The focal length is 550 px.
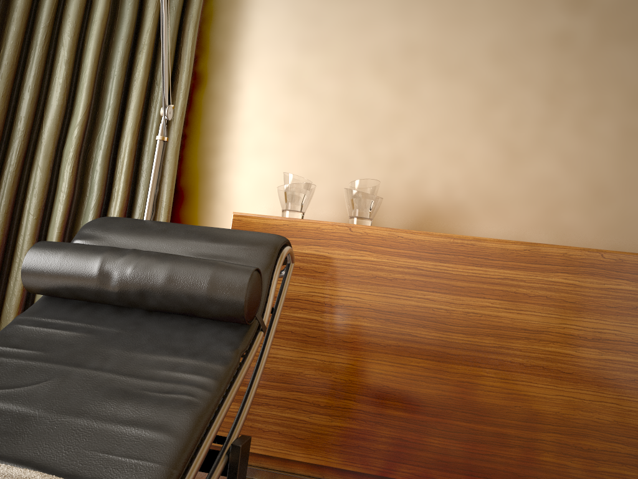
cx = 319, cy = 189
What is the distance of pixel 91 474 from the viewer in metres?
0.89

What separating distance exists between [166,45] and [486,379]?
151 centimetres

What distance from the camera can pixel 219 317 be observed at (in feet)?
4.02

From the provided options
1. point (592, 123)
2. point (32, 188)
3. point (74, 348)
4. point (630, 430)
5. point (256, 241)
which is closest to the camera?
point (74, 348)

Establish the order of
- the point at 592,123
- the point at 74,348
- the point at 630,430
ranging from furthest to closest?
the point at 592,123 → the point at 630,430 → the point at 74,348

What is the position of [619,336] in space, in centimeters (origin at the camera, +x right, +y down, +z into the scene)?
(96, 47, 175)

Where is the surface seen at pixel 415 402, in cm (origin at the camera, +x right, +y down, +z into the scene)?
(32, 70, 182)

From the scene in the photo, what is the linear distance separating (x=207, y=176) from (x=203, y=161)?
8cm

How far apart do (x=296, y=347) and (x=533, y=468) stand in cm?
84

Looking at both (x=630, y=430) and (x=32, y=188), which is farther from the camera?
(x=32, y=188)

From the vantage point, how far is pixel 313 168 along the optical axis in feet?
8.13

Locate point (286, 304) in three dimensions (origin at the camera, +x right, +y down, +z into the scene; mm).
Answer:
(-113, 405, 1944)

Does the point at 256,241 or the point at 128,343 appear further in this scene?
the point at 256,241

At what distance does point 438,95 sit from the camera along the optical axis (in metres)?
2.44

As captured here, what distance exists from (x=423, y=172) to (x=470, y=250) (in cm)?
59

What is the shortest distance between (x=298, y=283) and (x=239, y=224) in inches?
12.2

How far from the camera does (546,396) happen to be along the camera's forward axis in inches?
69.2

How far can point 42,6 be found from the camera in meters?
2.12

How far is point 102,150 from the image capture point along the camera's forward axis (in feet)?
7.16

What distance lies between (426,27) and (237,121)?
97cm

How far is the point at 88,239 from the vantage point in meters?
1.46

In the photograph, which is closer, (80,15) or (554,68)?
(80,15)

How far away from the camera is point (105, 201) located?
224 cm
